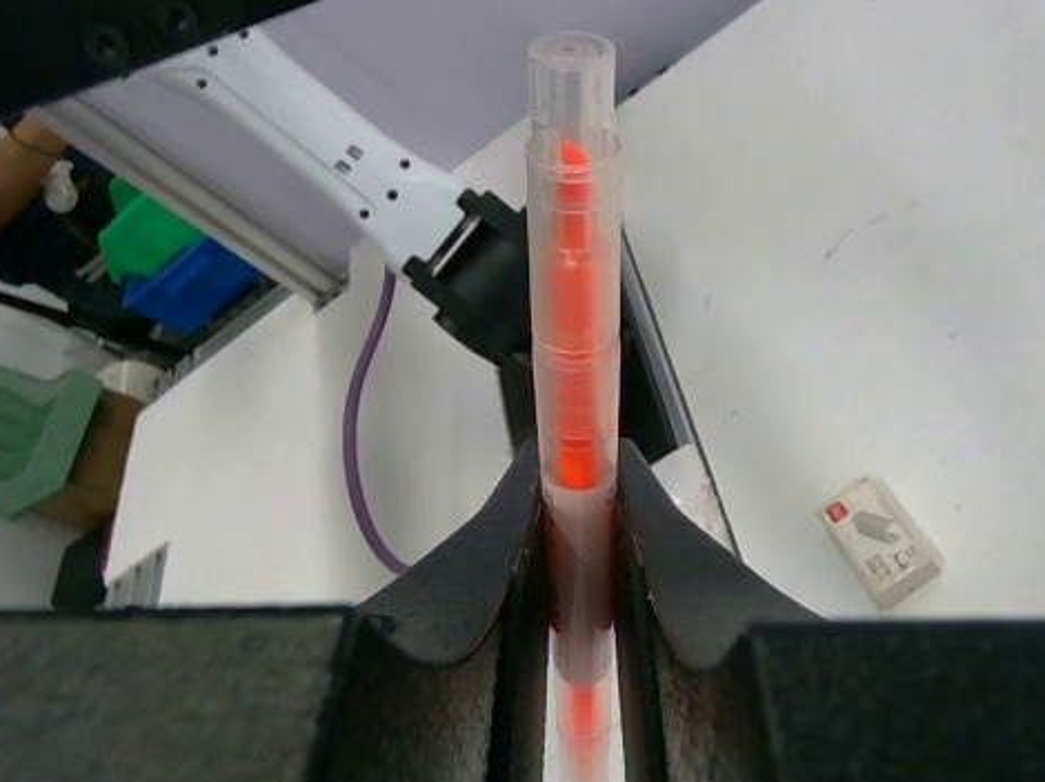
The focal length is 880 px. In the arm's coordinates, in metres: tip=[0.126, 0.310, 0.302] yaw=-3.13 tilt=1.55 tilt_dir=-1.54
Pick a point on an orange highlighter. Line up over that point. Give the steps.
Orange highlighter: pixel (570, 318)
Where the gripper would land: (1026, 753)
Gap right in the picture ≈ 0.032 m, ignoring height (the point only appears left of the landing spot because of the viewpoint)
Gap up in the picture ≈ -0.019 m, ignoring height (the point only appears above the landing spot because of the viewpoint)
Picture right, in the arm's axes = (cos(yaw), sin(yaw)) = (cos(-3.13), sin(-3.13)) = (-1.000, -0.012)
Picture up, in the arm's axes = (-sin(yaw), cos(yaw)) = (0.012, -1.000)
Move = gap right * picture right + gap up * picture up = 0.032 * (-1.000, -0.012) + (-0.019) * (0.012, -1.000) = (-0.032, 0.019) m
New position = tip + move = (0.126, 0.310) + (-0.032, 0.019) = (0.094, 0.329) m
Distance to move = sqrt((-0.032)^2 + 0.019^2) = 0.037 m
Lined up before the move (within 0.02 m)? 0.037 >= 0.02, so no
